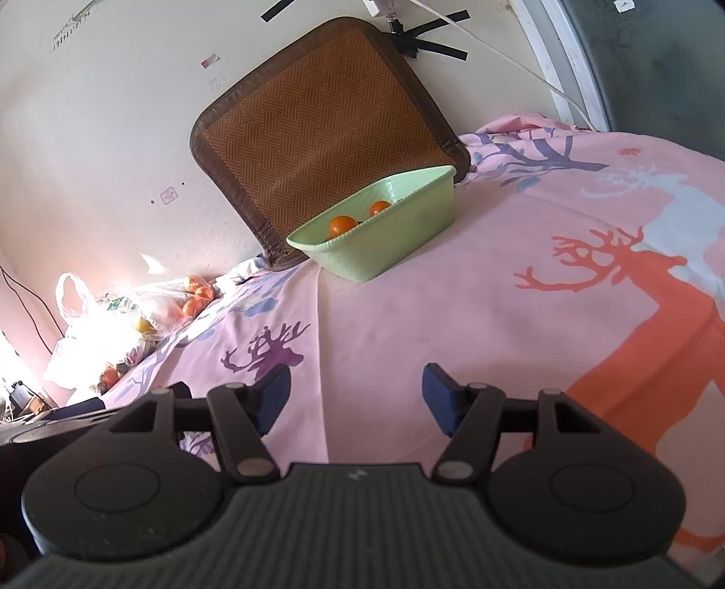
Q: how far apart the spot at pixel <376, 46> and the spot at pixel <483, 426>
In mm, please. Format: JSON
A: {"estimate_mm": 565}
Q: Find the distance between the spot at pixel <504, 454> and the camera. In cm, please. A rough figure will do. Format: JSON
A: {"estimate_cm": 11}
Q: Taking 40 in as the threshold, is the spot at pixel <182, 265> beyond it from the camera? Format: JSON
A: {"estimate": false}
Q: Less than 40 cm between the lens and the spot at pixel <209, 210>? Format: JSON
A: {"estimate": false}
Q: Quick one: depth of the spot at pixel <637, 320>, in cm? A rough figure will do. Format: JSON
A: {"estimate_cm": 13}
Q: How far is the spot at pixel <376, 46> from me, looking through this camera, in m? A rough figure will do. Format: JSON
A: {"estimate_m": 0.44}
